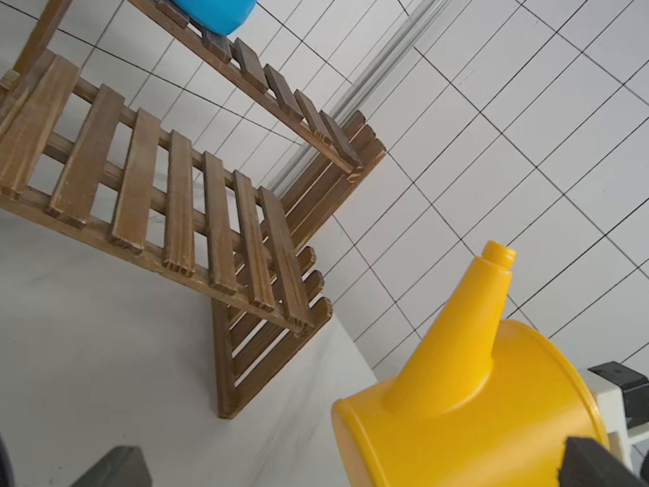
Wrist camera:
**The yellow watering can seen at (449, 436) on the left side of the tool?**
no

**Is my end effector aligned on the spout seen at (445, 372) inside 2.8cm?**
no

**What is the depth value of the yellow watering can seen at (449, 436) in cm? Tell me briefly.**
Depth: 17.7cm.

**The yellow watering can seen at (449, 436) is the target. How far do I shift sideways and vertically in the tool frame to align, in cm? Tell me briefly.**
Go 4.8cm to the right and 6.8cm down.

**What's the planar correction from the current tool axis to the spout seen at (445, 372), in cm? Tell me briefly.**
The gripper should go 4.7cm to the right and 5.0cm down.

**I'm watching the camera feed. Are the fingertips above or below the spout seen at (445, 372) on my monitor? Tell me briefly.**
In the image, the fingertips are below the spout seen at (445, 372).

